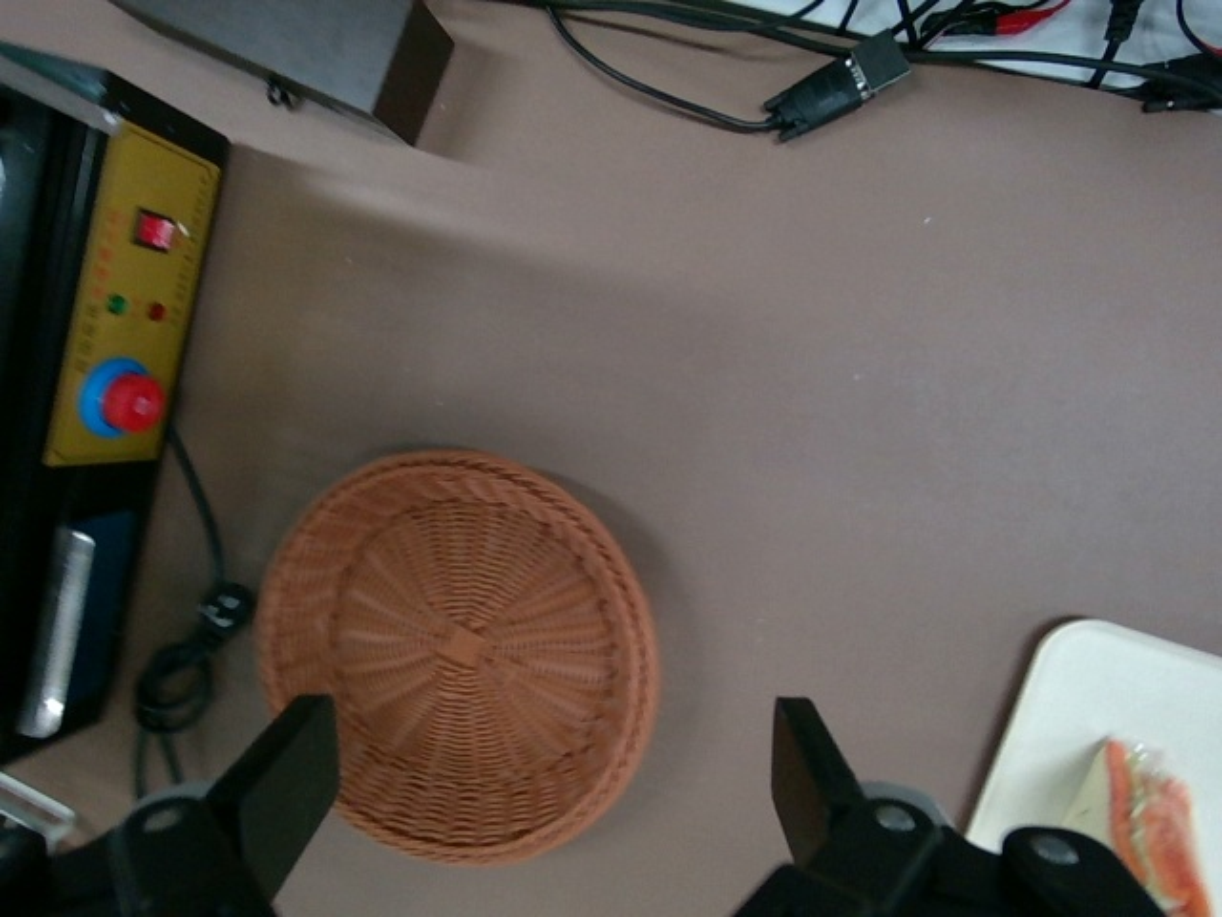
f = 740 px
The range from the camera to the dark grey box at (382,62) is 18.6 inches.
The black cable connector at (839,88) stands 0.7 inches high.
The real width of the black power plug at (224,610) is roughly 1.4 inches.
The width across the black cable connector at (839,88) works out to 1.3 inches.
